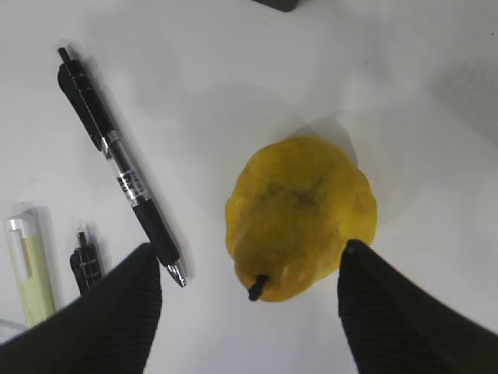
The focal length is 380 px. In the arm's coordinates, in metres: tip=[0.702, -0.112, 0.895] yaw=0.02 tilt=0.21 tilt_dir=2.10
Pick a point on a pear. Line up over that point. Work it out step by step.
Pear: pixel (299, 213)
Where the gripper would land: (252, 223)
Offset right in the picture ≈ 0.019 m
Offset up in the picture ≈ 0.003 m
Picture right, in the arm's axes = (cos(yaw), sin(yaw)) = (cos(0.02), sin(0.02)) = (1.000, 0.020)
Picture up, in the arm's axes = (-sin(yaw), cos(yaw)) = (-0.020, 1.000)
Move = offset right × picture right + offset up × picture up = 0.019 × (1.000, 0.020) + 0.003 × (-0.020, 1.000) = (0.019, 0.003) m
New position = tip + move = (0.702, -0.112) + (0.019, 0.003) = (0.721, -0.109) m
Distance to move = √(0.019² + 0.003²) = 0.019 m
Already lined up (within 0.02 m)? 0.019 < 0.02, so yes
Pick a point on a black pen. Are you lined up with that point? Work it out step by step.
Black pen: pixel (117, 167)
Where the gripper would land: (252, 223)
Offset right in the picture ≈ -0.080 m
Offset up in the picture ≈ 0.005 m
Picture right, in the arm's axes = (cos(yaw), sin(yaw)) = (cos(0.02), sin(0.02)) = (1.000, 0.020)
Picture up, in the arm's axes = (-sin(yaw), cos(yaw)) = (-0.020, 1.000)
Move = offset right × picture right + offset up × picture up = -0.080 × (1.000, 0.020) + 0.005 × (-0.020, 1.000) = (-0.080, 0.003) m
New position = tip + move = (0.702, -0.112) + (-0.080, 0.003) = (0.622, -0.109) m
Distance to move = √((-0.080)² + 0.003²) = 0.080 m
Lined up (within 0.02 m)? 0.080 ≥ 0.02, so no
